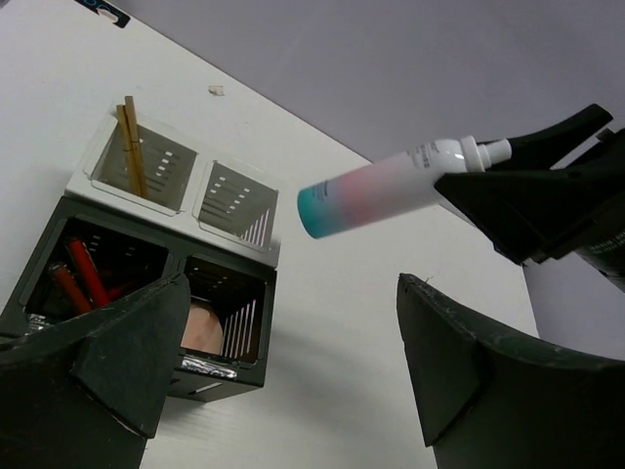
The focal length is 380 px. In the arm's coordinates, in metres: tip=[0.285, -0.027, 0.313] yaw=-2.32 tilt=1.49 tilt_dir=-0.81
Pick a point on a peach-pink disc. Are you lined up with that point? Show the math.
Peach-pink disc: pixel (203, 329)
Spot straight below the gripper: (116, 401)
Offset right in the image ≈ 0.049 m
Offset up in the image ≈ 0.059 m
Image right, in the arm's axes = (cos(yaw), sin(yaw)) = (cos(-2.32), sin(-2.32)) = (-0.681, -0.732)
Image up, in the arm's axes = (-sin(yaw), cos(yaw)) = (0.732, -0.681)
Move = offset right × image right + offset up × image up = 0.049 × (-0.681, -0.732) + 0.059 × (0.732, -0.681) = (0.010, -0.076) m
Target = tip + move = (0.285, -0.027) + (0.010, -0.076) = (0.295, -0.103) m
Length of the move = √(0.010² + (-0.076)²) = 0.077 m
Lined up (within 0.02 m)? 0.077 ≥ 0.02, so no
